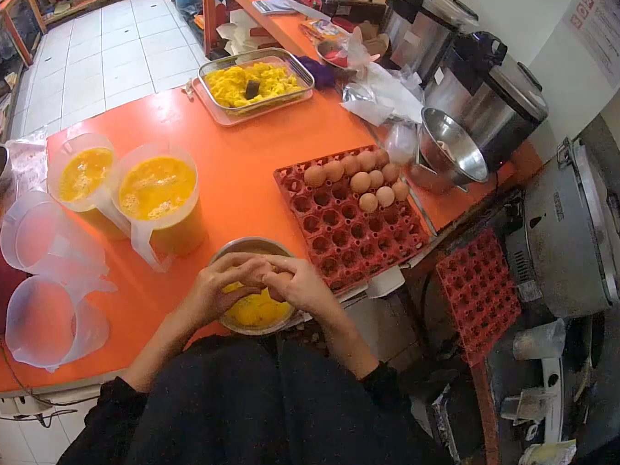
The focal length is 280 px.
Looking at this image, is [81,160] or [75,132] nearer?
[81,160]

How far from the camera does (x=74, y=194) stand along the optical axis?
32.3 cm

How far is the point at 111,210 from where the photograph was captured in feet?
1.061

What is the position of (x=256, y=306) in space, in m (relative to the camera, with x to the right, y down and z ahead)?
(-0.097, 0.139, 0.508)

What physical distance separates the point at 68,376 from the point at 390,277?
0.756 metres

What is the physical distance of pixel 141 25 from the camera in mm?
1923

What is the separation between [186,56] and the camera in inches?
71.72

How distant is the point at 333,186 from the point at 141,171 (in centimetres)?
39.6

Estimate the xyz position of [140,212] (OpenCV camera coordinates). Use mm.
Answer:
(-240, -27, 349)

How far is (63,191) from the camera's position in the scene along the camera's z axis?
12.35 inches

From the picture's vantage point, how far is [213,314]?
1.257ft

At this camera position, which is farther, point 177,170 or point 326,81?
point 326,81

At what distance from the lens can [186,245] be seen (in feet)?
1.618

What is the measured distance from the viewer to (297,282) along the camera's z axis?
0.399 meters

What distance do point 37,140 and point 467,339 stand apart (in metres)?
1.299

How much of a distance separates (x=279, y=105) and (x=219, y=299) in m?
0.555

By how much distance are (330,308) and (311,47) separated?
96.6 cm

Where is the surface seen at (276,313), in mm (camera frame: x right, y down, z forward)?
(-58, 150, 509)

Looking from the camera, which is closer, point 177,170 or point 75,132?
point 177,170

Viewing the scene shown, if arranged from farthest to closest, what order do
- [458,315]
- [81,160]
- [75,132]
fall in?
[75,132]
[458,315]
[81,160]

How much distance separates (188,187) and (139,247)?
0.388ft

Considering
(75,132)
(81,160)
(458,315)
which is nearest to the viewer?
(81,160)

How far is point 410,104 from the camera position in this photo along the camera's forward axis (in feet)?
2.578
